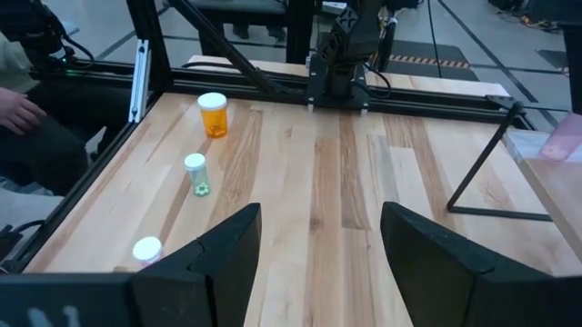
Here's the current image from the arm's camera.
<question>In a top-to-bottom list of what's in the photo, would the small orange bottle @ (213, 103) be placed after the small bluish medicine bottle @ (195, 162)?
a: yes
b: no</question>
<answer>b</answer>
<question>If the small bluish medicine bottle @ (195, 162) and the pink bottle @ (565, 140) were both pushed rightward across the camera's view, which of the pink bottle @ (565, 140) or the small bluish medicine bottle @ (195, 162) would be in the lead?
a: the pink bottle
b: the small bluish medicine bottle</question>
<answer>a</answer>
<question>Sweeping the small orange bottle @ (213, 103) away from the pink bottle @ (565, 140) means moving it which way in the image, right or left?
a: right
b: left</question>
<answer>b</answer>
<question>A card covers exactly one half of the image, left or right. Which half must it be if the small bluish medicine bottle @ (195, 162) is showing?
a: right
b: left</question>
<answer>a</answer>
